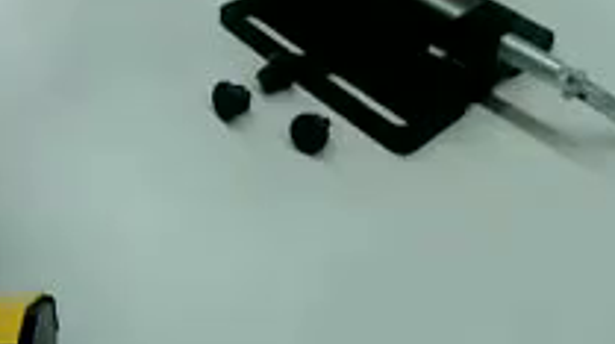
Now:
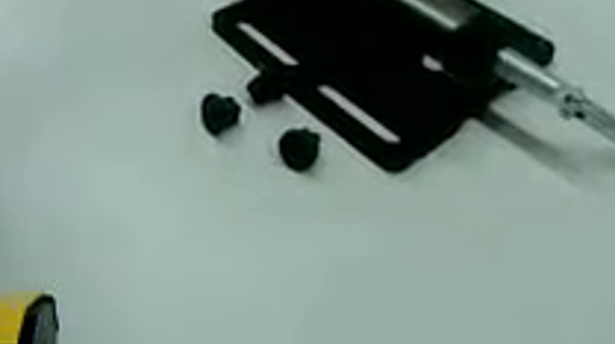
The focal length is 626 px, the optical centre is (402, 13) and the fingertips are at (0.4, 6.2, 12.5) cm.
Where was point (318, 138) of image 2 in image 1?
[327, 123]
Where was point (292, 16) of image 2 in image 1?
[298, 8]
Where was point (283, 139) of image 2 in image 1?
[294, 124]
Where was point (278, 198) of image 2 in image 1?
[287, 183]
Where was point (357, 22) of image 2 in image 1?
[363, 12]
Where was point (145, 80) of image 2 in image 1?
[155, 72]
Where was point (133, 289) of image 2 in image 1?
[140, 277]
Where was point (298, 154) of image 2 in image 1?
[309, 138]
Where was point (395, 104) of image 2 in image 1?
[402, 90]
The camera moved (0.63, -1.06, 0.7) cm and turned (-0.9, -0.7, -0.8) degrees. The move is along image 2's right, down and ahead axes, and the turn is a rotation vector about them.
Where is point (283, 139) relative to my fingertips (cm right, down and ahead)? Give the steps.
Same point in image 1: (294, 124)
Lens distortion: small
Corrected for the turn = (294, 124) rotated by (0.9, 0.7, 0.8) degrees = (301, 112)
Parallax in y = 112 - 139 = -27 px
Pixels from centre = 112 - 13 = 99 px
Depth = (focal length * move down - pixels from centre * move ahead) / parallax = (626 * (-1.06) - 99 * 0.7) / (-27) = (-663.56 - 69.3) / (-27) = -732.86 / (-27) = 27.1 cm
Right of the camera ≈ -5.3 cm
Down from the camera ≈ 5.6 cm
Offset = (right, down, depth) - fingertips = (-5.3, 5.6, 27.1) - (0.4, 6.2, 12.5) = (-5.7, -0.6, 14.6) cm
If I closed now, would that point be between the fingertips? no
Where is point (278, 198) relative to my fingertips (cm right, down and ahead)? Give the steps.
Same point in image 1: (287, 183)
Lens distortion: too large to triangulate
Depth by eye ≈ 25.2 cm
Right of the camera ≈ -5.2 cm
Down from the camera ≈ 7.8 cm
Offset = (right, down, depth) - fingertips = (-5.2, 7.8, 25.2) - (0.4, 6.2, 12.5) = (-5.6, 1.6, 12.7) cm
If I closed now, would that point be between the fingertips? no
